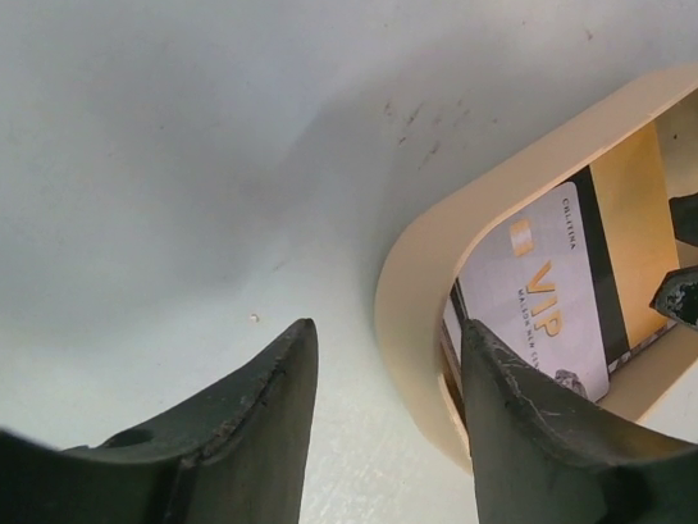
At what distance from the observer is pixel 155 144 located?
0.491ft

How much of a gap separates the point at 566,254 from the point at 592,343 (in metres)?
0.038

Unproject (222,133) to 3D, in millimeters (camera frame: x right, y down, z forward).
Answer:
(-35, -36, 156)

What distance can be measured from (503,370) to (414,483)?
12.0 cm

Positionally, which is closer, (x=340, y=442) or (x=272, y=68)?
(x=272, y=68)

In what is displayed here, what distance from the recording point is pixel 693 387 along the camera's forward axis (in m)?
0.278

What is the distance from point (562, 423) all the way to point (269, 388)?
0.049m

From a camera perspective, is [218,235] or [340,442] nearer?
[218,235]

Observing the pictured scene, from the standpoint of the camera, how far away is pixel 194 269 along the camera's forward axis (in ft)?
0.519

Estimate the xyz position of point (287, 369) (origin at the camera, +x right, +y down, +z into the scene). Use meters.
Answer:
(-0.012, 0.021, 0.108)

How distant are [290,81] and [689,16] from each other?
19.5 cm

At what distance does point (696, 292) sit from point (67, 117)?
0.175m

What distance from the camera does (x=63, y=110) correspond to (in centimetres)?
14.0

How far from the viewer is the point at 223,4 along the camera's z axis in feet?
0.497

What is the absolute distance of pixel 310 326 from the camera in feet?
0.465

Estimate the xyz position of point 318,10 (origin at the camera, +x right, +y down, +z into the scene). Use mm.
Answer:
(-9, -74, 163)

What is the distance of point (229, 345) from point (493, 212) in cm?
8.6

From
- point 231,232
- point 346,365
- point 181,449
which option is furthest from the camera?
point 346,365

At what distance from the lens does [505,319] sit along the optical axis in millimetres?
174

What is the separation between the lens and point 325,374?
0.181m

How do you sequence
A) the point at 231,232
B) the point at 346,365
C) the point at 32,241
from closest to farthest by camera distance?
the point at 32,241, the point at 231,232, the point at 346,365

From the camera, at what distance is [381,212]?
181 millimetres

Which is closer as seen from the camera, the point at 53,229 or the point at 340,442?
the point at 53,229
